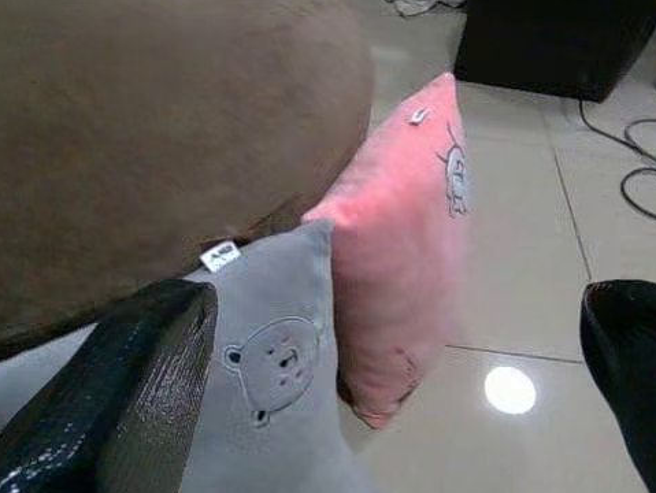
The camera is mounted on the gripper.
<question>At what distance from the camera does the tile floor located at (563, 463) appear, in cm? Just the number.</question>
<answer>69.8</answer>
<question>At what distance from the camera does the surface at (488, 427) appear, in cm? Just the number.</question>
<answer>72.6</answer>
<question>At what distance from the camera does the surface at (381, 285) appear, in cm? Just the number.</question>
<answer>52.5</answer>
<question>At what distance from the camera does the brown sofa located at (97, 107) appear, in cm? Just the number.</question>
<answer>46.3</answer>
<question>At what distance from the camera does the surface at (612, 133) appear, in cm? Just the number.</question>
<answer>122.5</answer>
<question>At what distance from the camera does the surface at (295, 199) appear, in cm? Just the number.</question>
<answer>50.9</answer>
